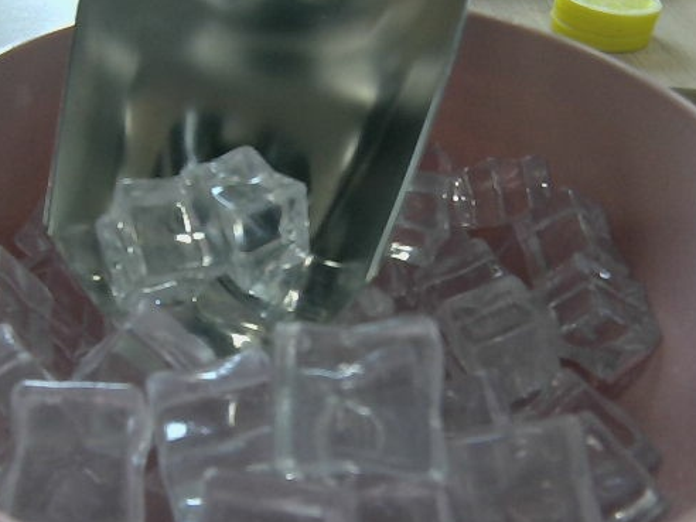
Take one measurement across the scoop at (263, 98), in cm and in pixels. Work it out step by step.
True size ~ 10.0 cm
Opposite edges: (72, 60), (427, 131)
Size in the image = sqrt((427 - 72)**2 + (131 - 60)**2) = 362 px
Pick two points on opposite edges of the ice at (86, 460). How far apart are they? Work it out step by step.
True size ~ 2.2 cm
Opposite edges: (13, 455), (143, 464)
Size in the image = sqrt((143 - 13)**2 + (464 - 455)**2) = 130 px
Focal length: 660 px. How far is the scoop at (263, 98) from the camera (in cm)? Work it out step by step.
Depth = focal length * true size / size in the image = 660 * 10.0 / 362 = 18.2 cm
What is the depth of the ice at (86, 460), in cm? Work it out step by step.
Depth = focal length * true size / size in the image = 660 * 2.2 / 130 = 11.2 cm
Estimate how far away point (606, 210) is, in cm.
19.3
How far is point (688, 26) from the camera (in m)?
0.414
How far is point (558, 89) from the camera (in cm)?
20.1
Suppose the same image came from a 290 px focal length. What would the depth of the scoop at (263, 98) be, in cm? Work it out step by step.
Depth = focal length * true size / size in the image = 290 * 10.0 / 362 = 8.0 cm
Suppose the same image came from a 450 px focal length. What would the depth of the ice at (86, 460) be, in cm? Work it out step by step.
Depth = focal length * true size / size in the image = 450 * 2.2 / 130 = 7.6 cm
